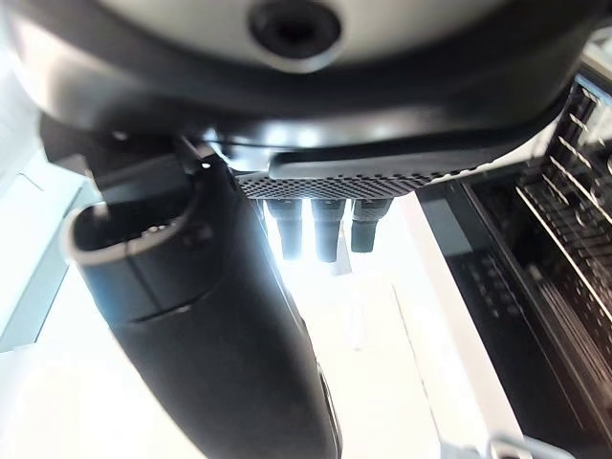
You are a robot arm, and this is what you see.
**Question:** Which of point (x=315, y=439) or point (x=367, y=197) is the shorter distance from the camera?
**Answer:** point (x=315, y=439)

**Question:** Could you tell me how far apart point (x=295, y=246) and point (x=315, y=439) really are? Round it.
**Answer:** around 0.09 m

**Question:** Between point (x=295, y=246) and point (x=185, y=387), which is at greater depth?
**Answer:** point (x=295, y=246)

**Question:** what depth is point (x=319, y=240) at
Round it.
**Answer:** around 0.16 m

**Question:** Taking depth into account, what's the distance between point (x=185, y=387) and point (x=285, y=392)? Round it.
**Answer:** around 0.02 m

